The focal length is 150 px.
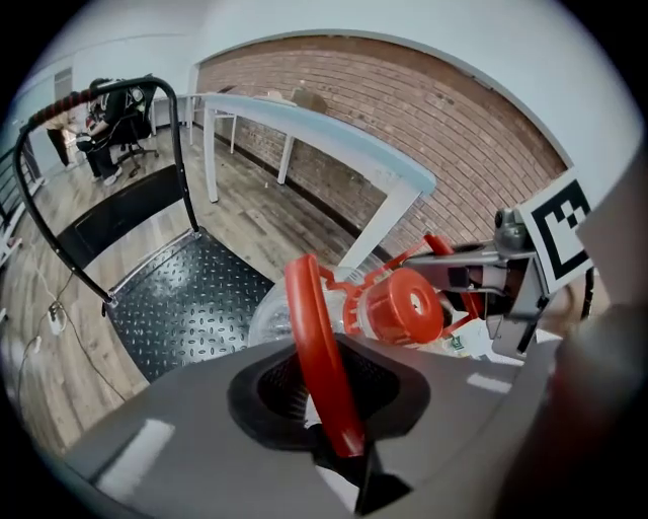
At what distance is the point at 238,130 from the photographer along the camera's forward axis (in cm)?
145.8

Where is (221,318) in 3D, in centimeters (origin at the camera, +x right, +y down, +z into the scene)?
(-36.0, 21.2, 46.1)

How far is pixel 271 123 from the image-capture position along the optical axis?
357mm

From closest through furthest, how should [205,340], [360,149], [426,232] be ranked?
[360,149] < [205,340] < [426,232]

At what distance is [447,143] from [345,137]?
84.5cm

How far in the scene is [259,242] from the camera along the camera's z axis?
0.93 metres

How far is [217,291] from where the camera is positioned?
0.51 metres

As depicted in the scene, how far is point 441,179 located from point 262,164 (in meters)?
1.73

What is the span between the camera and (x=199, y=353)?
1.207ft

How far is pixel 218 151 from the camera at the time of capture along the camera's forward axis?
1.54 m

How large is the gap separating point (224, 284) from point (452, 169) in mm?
1307

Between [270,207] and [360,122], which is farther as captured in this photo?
[270,207]

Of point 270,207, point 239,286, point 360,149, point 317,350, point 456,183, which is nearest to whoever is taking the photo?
point 317,350

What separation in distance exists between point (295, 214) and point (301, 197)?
301 millimetres

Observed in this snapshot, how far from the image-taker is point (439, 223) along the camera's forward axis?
2.778 ft

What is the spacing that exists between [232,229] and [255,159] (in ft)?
3.92

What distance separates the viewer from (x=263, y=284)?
0.60 metres

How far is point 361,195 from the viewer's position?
1092 mm

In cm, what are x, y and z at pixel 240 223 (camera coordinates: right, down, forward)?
(-57.3, -24.6, 96.9)

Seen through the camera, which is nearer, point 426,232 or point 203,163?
point 426,232

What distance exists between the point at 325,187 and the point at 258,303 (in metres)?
1.08

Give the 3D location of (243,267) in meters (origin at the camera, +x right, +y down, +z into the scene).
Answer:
(-0.342, 0.035, 0.612)

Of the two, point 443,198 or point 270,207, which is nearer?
point 443,198
